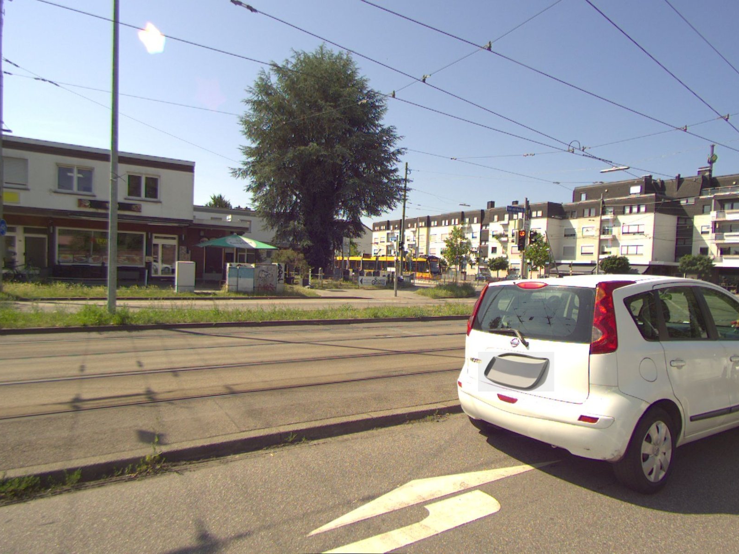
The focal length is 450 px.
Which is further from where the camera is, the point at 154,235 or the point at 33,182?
the point at 154,235

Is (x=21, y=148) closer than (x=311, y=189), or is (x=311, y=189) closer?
(x=21, y=148)

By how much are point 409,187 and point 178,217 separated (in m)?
21.4

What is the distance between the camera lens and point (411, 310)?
539 inches

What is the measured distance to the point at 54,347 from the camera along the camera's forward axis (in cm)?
722

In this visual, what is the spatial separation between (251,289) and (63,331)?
1379 centimetres

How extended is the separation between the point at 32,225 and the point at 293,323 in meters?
22.0

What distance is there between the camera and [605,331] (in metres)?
3.31

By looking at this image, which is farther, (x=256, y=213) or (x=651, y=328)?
(x=256, y=213)

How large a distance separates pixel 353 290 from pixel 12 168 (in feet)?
59.6

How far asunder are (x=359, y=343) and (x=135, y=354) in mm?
3909

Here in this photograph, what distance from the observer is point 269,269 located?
75.3 feet

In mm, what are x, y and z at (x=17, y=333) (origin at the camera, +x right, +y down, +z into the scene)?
(-6486, 995, 8133)

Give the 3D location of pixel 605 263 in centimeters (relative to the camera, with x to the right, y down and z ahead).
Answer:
(3146, -175, 6198)

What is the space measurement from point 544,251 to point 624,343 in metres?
63.0

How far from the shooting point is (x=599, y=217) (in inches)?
2714

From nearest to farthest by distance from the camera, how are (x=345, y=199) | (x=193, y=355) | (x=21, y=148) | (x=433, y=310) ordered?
(x=193, y=355), (x=433, y=310), (x=21, y=148), (x=345, y=199)

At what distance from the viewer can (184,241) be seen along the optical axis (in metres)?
28.2

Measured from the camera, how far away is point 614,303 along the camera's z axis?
338 centimetres

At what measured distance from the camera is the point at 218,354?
23.3ft

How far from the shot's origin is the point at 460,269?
76.9m

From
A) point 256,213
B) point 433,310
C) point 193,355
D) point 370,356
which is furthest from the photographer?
point 256,213

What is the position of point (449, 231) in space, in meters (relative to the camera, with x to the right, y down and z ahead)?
(13.62, -7.57, 78.79)
